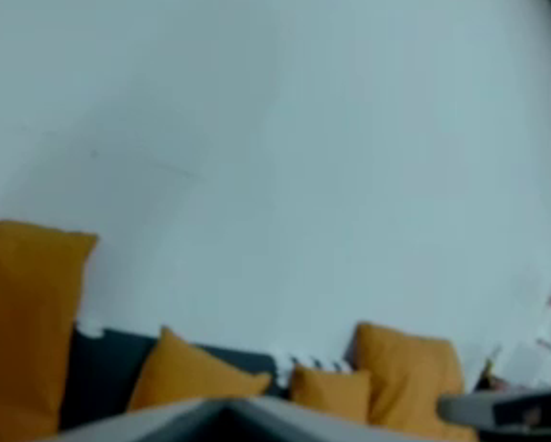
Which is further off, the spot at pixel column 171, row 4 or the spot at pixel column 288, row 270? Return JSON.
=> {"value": "spot at pixel column 288, row 270"}
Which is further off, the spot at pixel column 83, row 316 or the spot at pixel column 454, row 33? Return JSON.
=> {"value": "spot at pixel column 454, row 33"}
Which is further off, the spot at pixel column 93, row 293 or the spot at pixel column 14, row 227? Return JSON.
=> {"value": "spot at pixel column 93, row 293"}
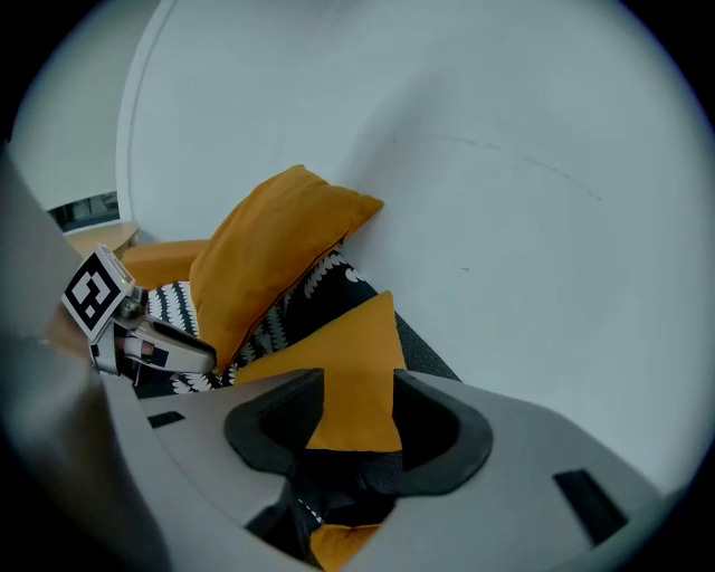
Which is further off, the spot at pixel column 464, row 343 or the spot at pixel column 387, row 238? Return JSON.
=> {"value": "spot at pixel column 387, row 238"}
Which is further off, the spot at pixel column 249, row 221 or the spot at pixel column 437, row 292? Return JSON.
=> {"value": "spot at pixel column 249, row 221"}
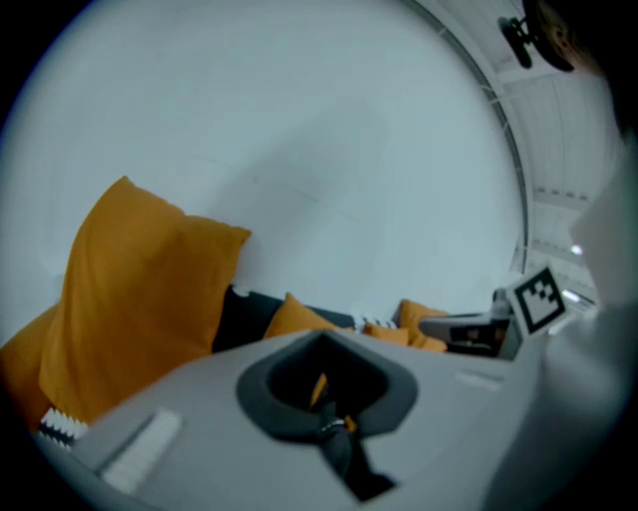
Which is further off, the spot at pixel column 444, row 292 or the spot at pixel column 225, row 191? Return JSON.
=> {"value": "spot at pixel column 444, row 292"}
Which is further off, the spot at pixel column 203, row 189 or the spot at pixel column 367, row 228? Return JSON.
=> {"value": "spot at pixel column 367, row 228"}
